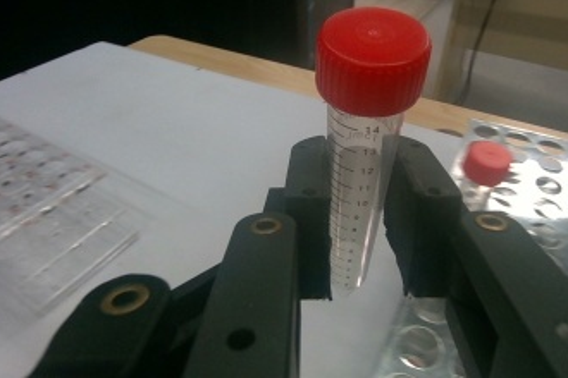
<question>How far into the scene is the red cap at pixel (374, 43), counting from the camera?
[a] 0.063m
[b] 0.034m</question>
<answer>[a] 0.063m</answer>
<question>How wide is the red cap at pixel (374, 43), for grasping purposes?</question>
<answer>0.019m.</answer>
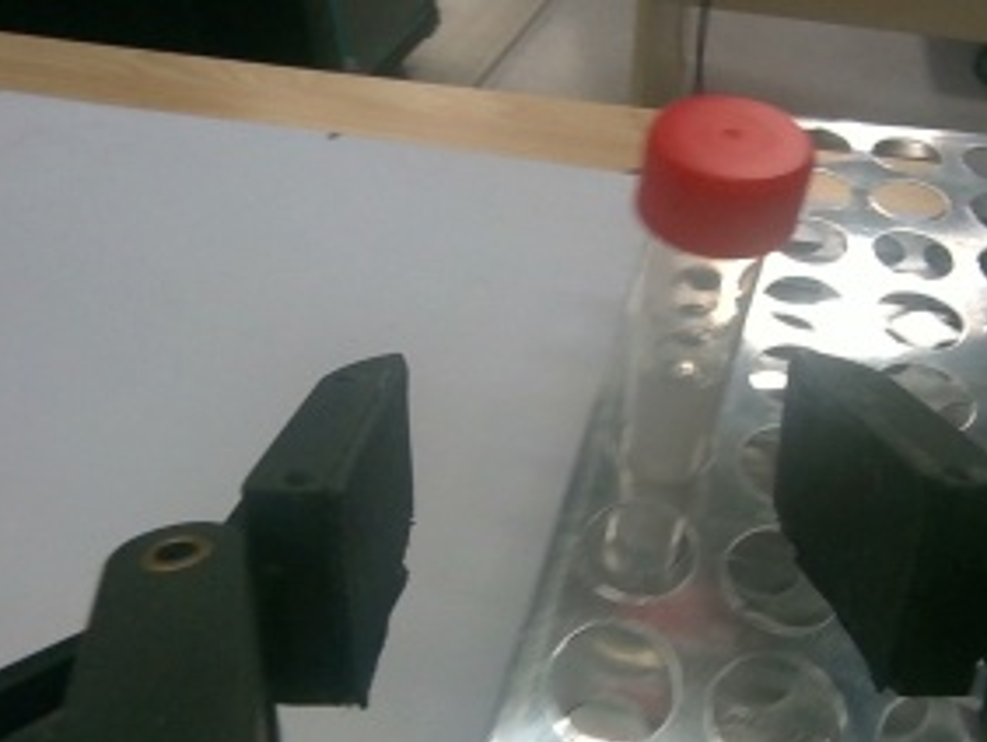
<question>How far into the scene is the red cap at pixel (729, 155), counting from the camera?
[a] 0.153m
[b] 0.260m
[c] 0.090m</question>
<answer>[c] 0.090m</answer>
